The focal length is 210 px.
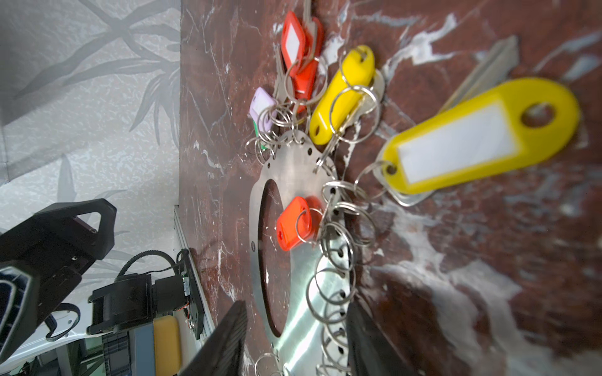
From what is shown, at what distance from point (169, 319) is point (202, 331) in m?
0.367

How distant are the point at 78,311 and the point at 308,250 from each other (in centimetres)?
46.3

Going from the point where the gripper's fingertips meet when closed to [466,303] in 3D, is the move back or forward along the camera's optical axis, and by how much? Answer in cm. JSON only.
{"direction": "back", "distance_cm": 2.5}

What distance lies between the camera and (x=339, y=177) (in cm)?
11.1

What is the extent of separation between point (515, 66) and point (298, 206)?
9.7cm

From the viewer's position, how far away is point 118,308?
1.164 feet

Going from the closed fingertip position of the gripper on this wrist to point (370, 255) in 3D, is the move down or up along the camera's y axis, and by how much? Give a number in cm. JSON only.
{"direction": "up", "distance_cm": 2.2}

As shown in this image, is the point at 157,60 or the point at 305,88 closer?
the point at 305,88

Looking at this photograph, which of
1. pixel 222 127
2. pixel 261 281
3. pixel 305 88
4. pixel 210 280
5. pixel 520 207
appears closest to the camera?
pixel 520 207

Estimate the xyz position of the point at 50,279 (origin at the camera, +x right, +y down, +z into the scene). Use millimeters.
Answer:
(-219, 75, 190)

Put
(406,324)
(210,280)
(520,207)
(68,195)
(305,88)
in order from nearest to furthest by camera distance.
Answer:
(520,207)
(406,324)
(305,88)
(210,280)
(68,195)

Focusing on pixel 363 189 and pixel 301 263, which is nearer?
pixel 363 189

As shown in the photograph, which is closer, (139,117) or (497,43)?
(497,43)

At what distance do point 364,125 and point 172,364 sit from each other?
813 mm

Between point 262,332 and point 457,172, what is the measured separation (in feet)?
0.645

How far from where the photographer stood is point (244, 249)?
0.223 metres

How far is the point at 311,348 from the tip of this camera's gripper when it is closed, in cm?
5.6

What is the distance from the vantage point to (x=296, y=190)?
0.137 metres

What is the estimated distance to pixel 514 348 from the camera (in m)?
0.060

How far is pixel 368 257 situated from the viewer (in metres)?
0.099

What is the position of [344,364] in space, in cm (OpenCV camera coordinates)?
(2.6, 8.4, 10.9)

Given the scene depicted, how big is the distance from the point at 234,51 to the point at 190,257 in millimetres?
410

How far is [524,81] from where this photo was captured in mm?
56

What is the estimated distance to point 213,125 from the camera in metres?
0.301

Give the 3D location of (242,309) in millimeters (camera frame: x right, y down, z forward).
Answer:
(-21, 47, 89)

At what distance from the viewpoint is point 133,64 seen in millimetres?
538

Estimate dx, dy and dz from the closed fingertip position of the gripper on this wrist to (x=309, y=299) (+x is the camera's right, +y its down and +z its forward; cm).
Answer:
(1.1, 1.1, 3.3)
